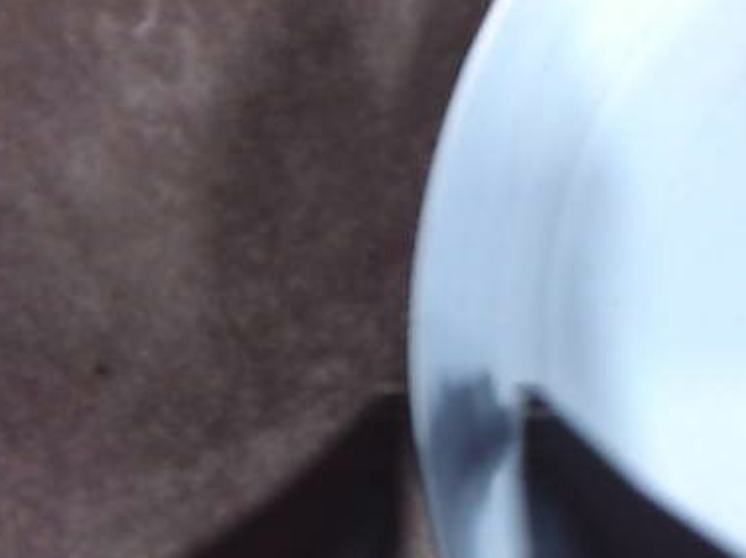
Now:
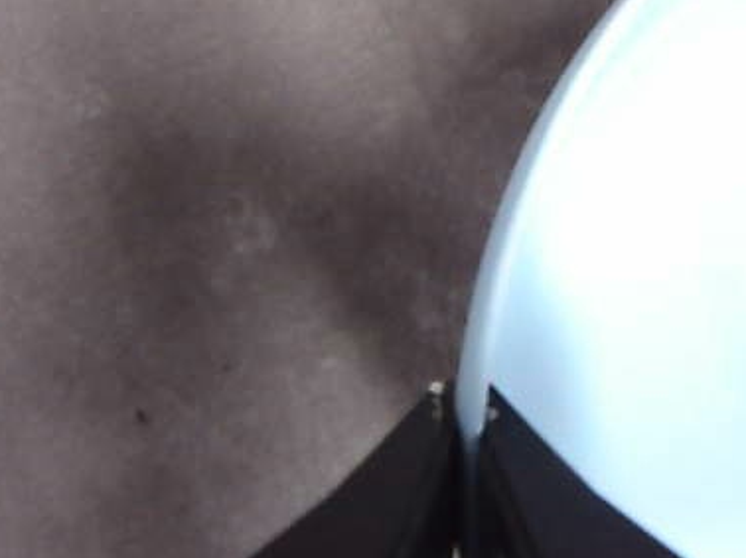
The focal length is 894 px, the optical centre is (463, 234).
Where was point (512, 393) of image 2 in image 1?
moved
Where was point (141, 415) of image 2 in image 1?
out of view
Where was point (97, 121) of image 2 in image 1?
out of view
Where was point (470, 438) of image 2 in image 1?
on the gripper
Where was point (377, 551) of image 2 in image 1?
on the gripper
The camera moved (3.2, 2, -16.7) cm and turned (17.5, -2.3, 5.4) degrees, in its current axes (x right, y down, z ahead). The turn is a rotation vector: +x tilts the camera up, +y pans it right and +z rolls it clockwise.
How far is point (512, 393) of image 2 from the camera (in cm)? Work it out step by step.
In image 1: it moved, so can't triangulate
Depth by eye ≈ 14.6 cm
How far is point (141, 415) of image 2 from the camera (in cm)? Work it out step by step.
In image 1: out of view, so can't triangulate
Depth by eye ≈ 28.5 cm
